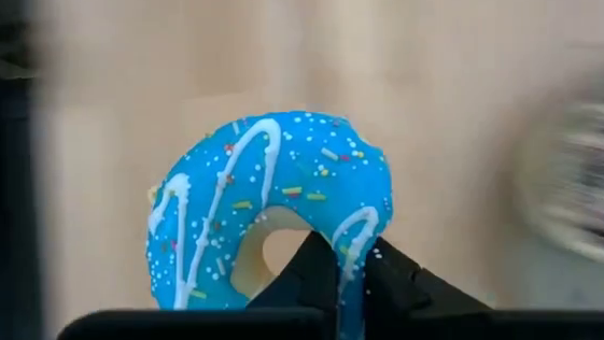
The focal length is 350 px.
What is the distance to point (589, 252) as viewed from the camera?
190 mm

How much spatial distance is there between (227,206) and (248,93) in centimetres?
13.5

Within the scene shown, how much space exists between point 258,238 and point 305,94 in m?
0.134

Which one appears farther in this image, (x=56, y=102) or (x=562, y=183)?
(x=56, y=102)

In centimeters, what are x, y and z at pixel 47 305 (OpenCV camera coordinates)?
(-15.4, 8.2, 21.1)

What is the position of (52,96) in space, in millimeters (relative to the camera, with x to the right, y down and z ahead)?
(-156, -46, 220)

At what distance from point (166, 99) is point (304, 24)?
0.096 m

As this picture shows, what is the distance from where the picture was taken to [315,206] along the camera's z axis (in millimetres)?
87

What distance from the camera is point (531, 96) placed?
0.203m

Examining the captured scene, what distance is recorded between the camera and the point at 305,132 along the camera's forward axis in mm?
89

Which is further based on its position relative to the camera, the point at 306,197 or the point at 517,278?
the point at 517,278

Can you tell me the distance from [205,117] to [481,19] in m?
0.177

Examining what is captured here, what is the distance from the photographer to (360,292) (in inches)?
3.15

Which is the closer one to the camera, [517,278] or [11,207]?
[517,278]

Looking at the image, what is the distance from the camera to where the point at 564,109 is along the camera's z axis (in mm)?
200

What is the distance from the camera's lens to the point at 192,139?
0.213 m

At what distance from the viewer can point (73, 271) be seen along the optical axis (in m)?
0.211

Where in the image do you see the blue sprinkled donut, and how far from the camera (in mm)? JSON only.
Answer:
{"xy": [268, 208], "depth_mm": 90}
